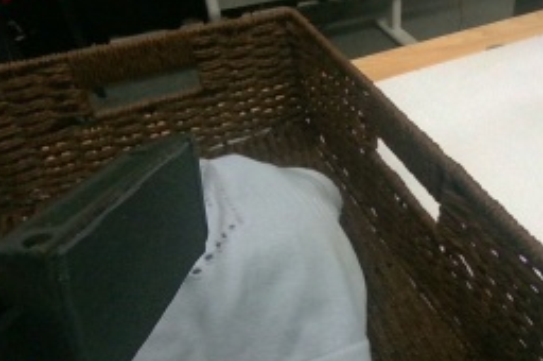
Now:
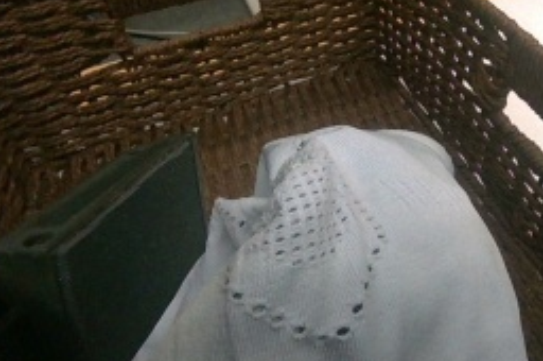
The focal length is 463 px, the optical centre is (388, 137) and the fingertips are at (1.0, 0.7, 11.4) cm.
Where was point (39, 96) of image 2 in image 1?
[13, 151]
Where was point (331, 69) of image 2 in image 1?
[264, 130]
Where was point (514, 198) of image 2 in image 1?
[390, 221]
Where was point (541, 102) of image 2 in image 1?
[387, 138]
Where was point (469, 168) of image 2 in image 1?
[368, 204]
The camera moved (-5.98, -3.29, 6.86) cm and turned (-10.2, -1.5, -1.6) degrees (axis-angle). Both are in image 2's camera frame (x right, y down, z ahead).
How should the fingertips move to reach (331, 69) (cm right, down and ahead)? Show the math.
In image 1: (264, 130)
Lens distortion: small
With the camera's turn undone = (264, 130) rotated by (10.2, 1.5, 1.6) degrees = (276, 43)
Parallax in x = 276 − 331 = -55 px
Pixels from centre = 276 − 388 = -112 px
Depth = (focal length × move right − pixels from centre × move ahead) ÷ parallax = (463 × (-5.98) − (-112) × 6.86) ÷ (-55) = (-2768.74 − (-768.32)) ÷ (-55) = -2000.42 ÷ (-55) = 36.4 cm
Right of the camera = (x − centre x) × depth ÷ focal length = (331 − 388) × 36.4 ÷ 463 = -4.5 cm
Down from the camera = (y − centre y) × depth ÷ focal length = (69 − 137) × 36.4 ÷ 463 = -5.3 cm
Offset = (right, down, depth) − fingertips = (-4.5, -5.3, 36.4) − (1.0, 0.7, 11.4) = (-5.5, -6.0, 25.0) cm
Between the fingers? no
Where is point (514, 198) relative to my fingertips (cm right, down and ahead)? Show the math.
In image 1: (390, 221)
Lens distortion: small
With the camera's turn undone = (390, 221) rotated by (10.2, 1.5, 1.6) degrees = (401, 138)
Parallax in x = 401 − 514 = -113 px
Pixels from centre = 401 − 388 = 13 px
Depth = (focal length × move right − pixels from centre × move ahead) ÷ parallax = (463 × (-5.98) − 13 × 6.86) ÷ (-113) = (-2768.74 − 89.18) ÷ (-113) = -2857.92 ÷ (-113) = 25.3 cm
Right of the camera = (x − centre x) × depth ÷ focal length = (514 − 388) × 25.3 ÷ 463 = 6.9 cm
Down from the camera = (y − centre y) × depth ÷ focal length = (198 − 137) × 25.3 ÷ 463 = 3.3 cm
Offset = (right, down, depth) − fingertips = (6.9, 3.3, 25.3) − (1.0, 0.7, 11.4) = (5.9, 2.6, 13.9) cm
Between the fingers? no
